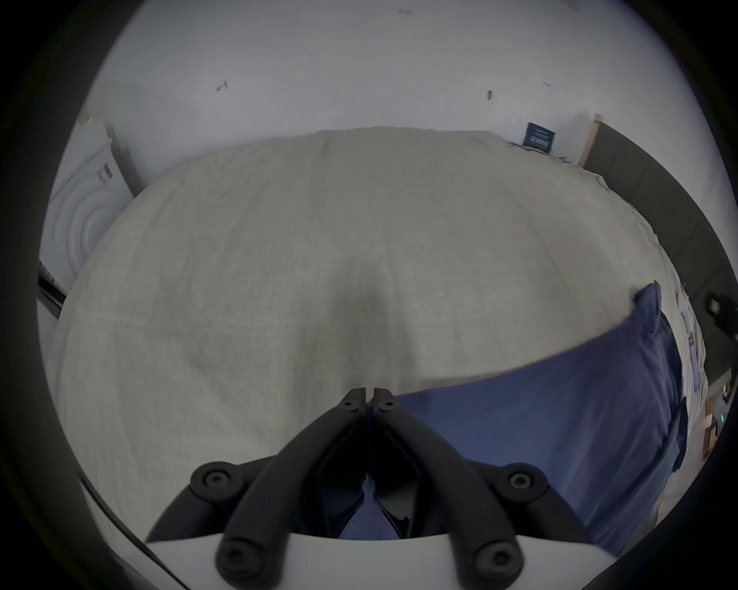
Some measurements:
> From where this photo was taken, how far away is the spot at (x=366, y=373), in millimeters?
157
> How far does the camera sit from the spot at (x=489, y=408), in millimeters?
136
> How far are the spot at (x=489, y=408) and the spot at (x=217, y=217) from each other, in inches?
16.6
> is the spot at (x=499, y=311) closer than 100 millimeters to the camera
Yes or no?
no
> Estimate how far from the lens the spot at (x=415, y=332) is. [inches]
6.9
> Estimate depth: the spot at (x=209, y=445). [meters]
0.118
